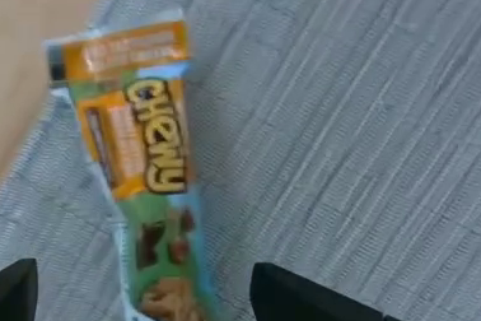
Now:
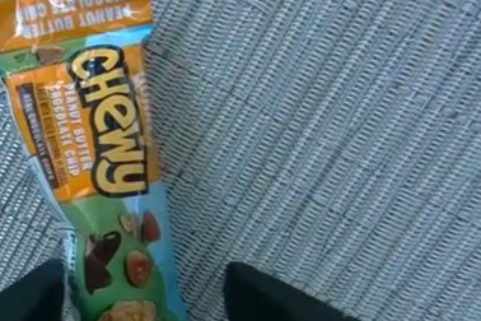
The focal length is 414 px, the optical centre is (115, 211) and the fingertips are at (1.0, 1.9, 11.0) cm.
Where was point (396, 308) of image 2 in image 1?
[393, 294]
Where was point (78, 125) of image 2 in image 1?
[132, 138]
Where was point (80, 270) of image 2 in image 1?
[132, 252]
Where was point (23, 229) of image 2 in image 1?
[80, 224]
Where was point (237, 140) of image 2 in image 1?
[257, 152]
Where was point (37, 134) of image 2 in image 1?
[100, 145]
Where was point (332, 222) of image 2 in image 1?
[337, 220]
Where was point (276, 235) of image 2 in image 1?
[290, 230]
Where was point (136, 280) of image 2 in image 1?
[177, 260]
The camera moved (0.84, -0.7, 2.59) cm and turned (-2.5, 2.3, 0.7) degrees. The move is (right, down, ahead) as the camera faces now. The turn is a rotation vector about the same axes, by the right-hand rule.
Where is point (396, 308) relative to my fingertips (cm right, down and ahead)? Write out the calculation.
In image 1: (393, 294)
Lens distortion: small
Corrected for the turn = (393, 294) rotated by (2.5, -2.3, -0.7) degrees = (368, 270)
Disparity in y = 270 - 308 = -38 px
Pixels from centre = 270 - 211 = 59 px
Depth = (focal length * move down - pixels from centre * move ahead) / disparity = (414 * (-0.7) - 59 * 2.59) / (-38) = (-289.8 - 152.81) / (-38) = -442.61 / (-38) = 11.6 cm
Right of the camera ~ 8.0 cm
Down from the camera ~ 2.8 cm
From the fingertips = (right, down, depth) - fingertips = (8.0, 2.8, 11.6) - (1.0, 1.9, 11.0) = (7.0, 0.9, 0.6) cm
Would the fingertips close on that exact spot? no
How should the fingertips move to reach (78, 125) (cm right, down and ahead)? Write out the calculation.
In image 1: (132, 138)
Lens distortion: small
Corrected for the turn = (132, 138) rotated by (2.5, -2.3, -0.7) degrees = (114, 119)
Disparity in x = 114 - 78 = 36 px
Pixels from centre = 114 - 115 = -1 px
Depth = (focal length * move right - pixels from centre * move ahead) / disparity = (414 * 0.84 - (-1) * 2.59) / 36 = (347.76 - (-2.59)) / 36 = 350.35 / 36 = 9.7 cm
Right of the camera = (x - centre x) * depth / focal length = (78 - 115) * 9.7 / 414 = -0.9 cm
Down from the camera = (y - centre y) * depth / focal length = (125 - 211) * 9.7 / 414 = -2.0 cm
From the fingertips = (right, down, depth) - fingertips = (-0.9, -2.0, 9.7) - (1.0, 1.9, 11.0) = (-1.9, -3.9, -1.3) cm
Would the fingertips close on that exact spot? no
